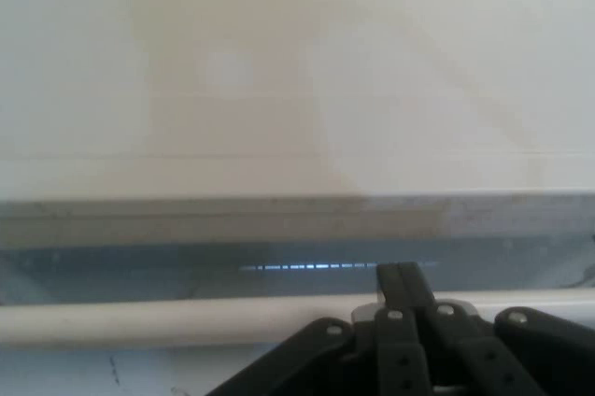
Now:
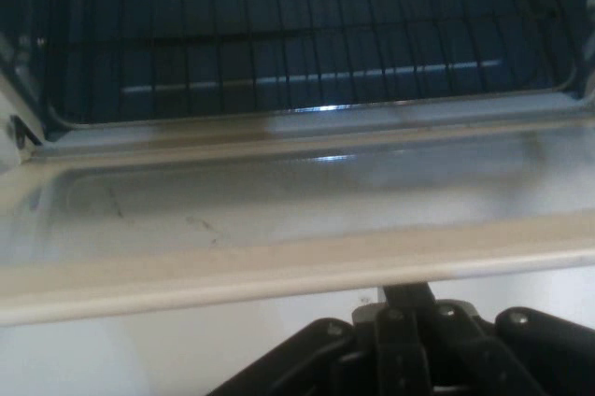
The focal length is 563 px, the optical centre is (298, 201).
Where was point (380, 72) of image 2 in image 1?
[339, 268]
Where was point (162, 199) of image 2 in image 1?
[153, 372]
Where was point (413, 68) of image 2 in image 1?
[365, 266]
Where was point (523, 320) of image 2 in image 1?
on the gripper
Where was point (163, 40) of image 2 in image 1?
hidden
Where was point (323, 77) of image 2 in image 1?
[293, 269]
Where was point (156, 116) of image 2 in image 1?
[154, 298]
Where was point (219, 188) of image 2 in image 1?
[199, 364]
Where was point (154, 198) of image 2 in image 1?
[146, 370]
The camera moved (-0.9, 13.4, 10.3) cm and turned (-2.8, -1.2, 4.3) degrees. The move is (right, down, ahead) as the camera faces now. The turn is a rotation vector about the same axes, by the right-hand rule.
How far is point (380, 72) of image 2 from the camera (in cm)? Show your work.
Same point in image 1: (339, 268)
Lens distortion: small
Without the rotation = (339, 268) rotated by (2.8, 1.2, -4.3) degrees = (355, 237)
Disparity in y = 237 - 72 = 165 px
Pixels from centre = 237 - 201 = 36 px
Depth = (focal length * move down - pixels from centre * move ahead) / disparity = (563 * 13.4 - 36 * 10.3) / 165 = (7544.2 - 370.8) / 165 = 7173.4 / 165 = 43.5 cm
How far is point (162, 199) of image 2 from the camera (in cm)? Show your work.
Same point in image 1: (153, 372)
Lens distortion: small
Without the rotation = (153, 372) rotated by (2.8, 1.2, -4.3) degrees = (179, 351)
Disparity in y = 351 - 199 = 152 px
Pixels from centre = 351 - 201 = 150 px
Depth = (focal length * move down - pixels from centre * move ahead) / disparity = (563 * 13.4 - 150 * 10.3) / 152 = (7544.2 - 1545) / 152 = 5999.2 / 152 = 39.5 cm
